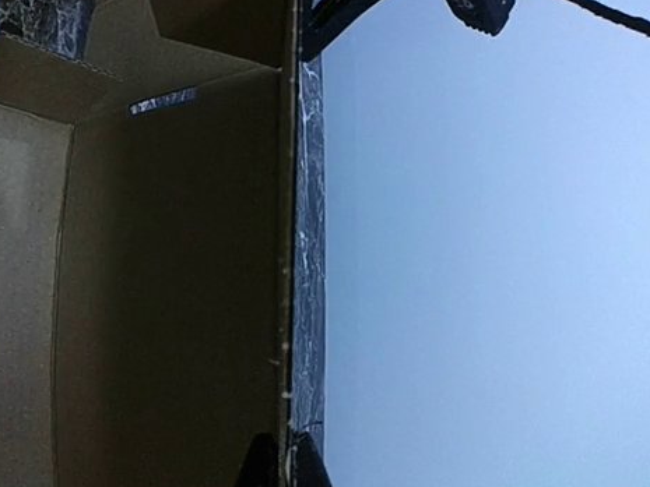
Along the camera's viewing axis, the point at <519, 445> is 55.8cm out.
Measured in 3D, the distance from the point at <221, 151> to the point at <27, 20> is 10.7cm.
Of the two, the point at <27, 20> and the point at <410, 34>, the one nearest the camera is the point at <27, 20>.
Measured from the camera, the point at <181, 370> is 13.2cm away.
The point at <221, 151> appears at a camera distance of 13.9cm.
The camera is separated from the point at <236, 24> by 12.1cm.
